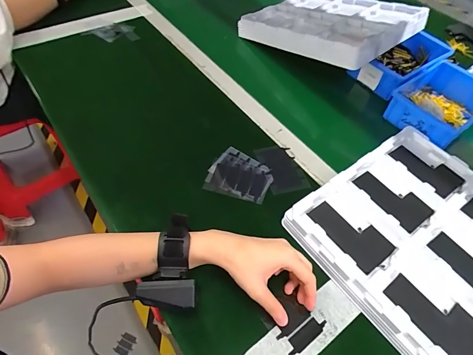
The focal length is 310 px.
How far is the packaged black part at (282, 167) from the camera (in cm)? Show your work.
Edge pixels: (271, 146), (292, 191)
Physical size ≈ 8.2 cm
Size in pixels = √((292 − 271)² + (191 − 146)²) = 50 px
Depth = focal length × physical size ÷ size in pixels = 310 × 8.2 ÷ 50 = 50.8 cm
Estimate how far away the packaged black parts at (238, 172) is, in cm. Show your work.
Edge pixels: (208, 168), (264, 196)
Physical size ≈ 9.9 cm
Size in pixels = √((264 − 208)² + (196 − 168)²) = 63 px
Depth = focal length × physical size ÷ size in pixels = 310 × 9.9 ÷ 63 = 48.7 cm
